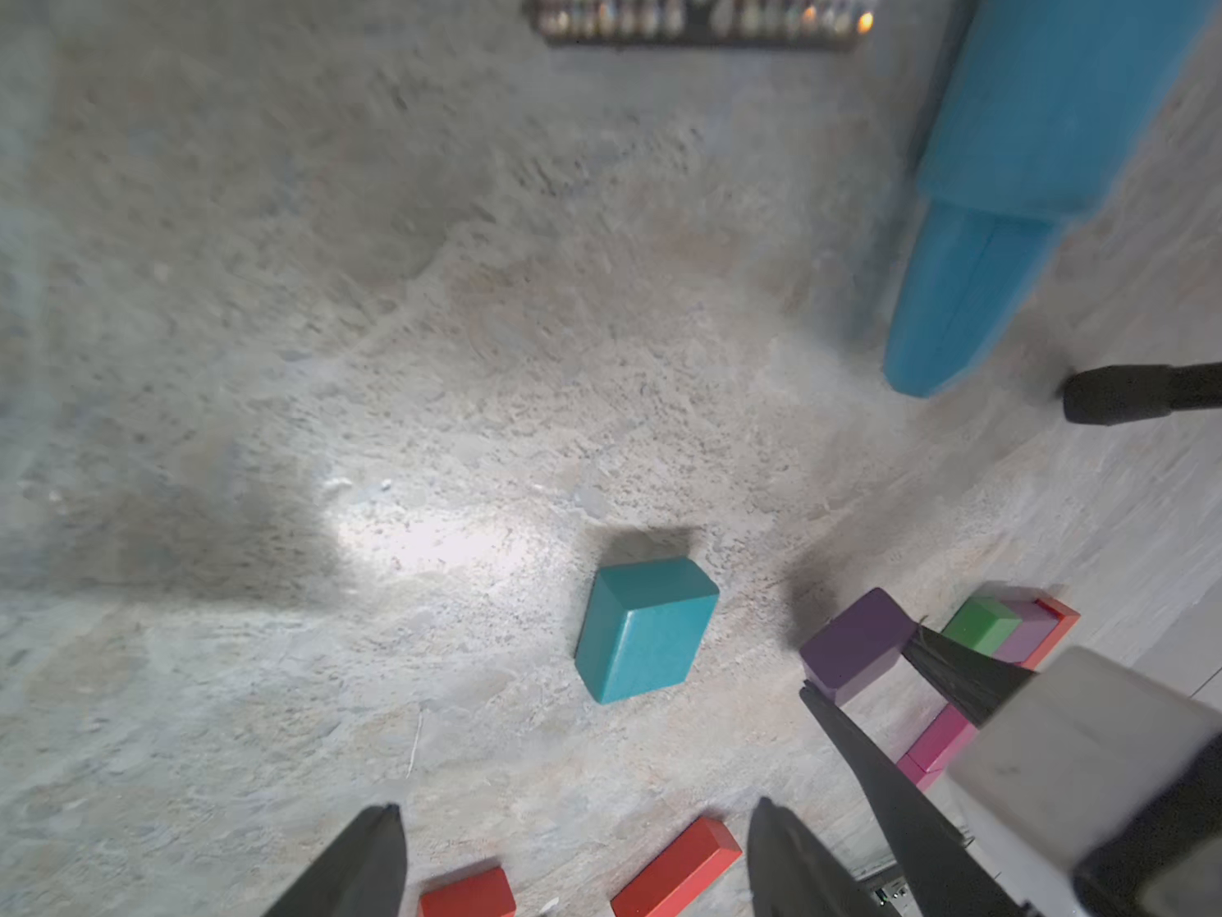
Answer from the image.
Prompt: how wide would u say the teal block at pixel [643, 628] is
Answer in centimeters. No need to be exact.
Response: Roughly 3 cm.

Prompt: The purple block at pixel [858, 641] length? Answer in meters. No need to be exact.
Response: Estimated 0.04 m.

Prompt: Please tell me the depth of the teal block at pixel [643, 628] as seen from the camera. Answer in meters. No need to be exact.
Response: That's 0.13 m.

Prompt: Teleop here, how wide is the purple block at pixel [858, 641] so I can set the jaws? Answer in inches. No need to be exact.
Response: My estimate is 1 in.

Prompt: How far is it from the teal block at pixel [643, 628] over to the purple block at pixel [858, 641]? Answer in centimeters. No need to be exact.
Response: Best guess: 9 cm.

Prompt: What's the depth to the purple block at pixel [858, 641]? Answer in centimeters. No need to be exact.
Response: About 18 cm from the camera.

